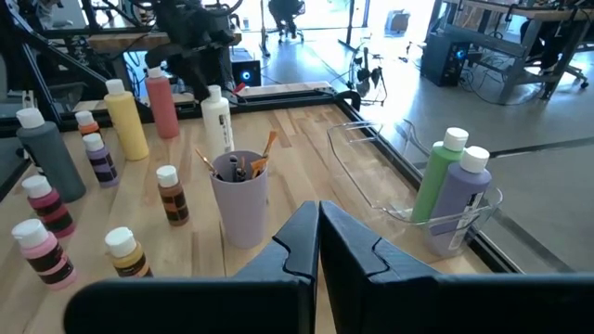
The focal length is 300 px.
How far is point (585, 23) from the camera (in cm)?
261.5
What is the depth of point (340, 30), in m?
4.760
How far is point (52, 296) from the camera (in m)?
0.373
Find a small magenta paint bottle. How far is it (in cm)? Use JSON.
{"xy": [42, 250], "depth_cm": 34.8}
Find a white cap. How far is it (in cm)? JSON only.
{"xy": [30, 232], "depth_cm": 33.6}
